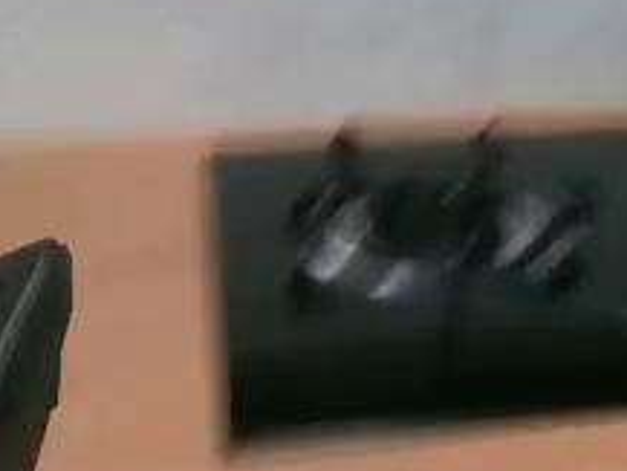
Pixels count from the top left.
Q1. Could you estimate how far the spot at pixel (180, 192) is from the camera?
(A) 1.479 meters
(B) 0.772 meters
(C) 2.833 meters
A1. (B)

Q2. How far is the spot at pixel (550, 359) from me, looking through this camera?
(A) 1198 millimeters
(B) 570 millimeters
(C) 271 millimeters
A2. (B)

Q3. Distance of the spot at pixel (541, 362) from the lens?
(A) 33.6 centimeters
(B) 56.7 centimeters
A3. (B)

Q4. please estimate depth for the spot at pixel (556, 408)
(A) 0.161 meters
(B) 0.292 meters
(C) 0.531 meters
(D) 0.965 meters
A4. (C)

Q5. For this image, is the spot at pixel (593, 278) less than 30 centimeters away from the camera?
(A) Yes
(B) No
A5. (B)

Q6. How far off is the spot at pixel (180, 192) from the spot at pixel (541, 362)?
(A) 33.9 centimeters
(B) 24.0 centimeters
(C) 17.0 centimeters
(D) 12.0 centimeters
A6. (A)

